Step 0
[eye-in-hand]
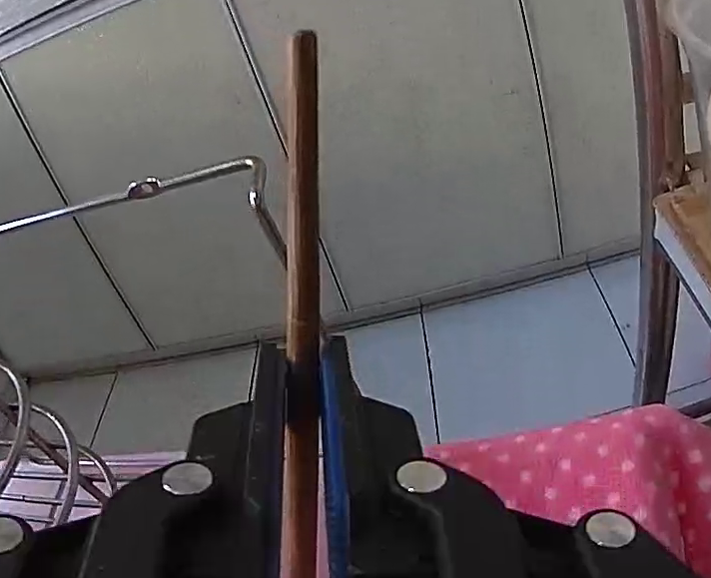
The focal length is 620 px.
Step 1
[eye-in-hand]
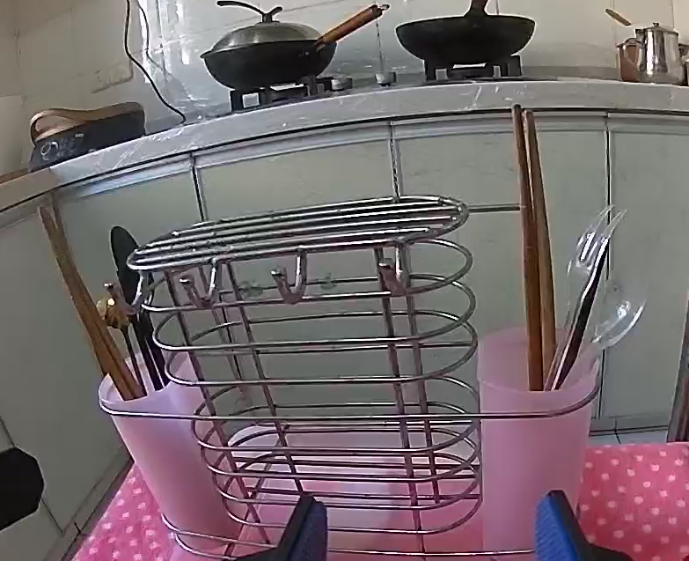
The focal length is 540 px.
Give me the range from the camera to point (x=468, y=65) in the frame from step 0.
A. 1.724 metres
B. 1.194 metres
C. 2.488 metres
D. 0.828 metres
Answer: D
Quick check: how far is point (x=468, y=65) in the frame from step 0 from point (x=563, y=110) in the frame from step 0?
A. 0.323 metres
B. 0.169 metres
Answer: B
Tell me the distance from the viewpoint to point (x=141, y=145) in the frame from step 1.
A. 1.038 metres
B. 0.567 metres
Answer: A
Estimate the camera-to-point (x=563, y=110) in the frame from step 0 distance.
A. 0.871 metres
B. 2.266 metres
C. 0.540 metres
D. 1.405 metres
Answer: A
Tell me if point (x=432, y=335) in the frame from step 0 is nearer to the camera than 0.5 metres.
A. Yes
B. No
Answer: B
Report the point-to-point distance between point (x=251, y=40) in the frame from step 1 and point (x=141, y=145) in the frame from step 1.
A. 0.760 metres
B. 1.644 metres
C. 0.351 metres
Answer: C
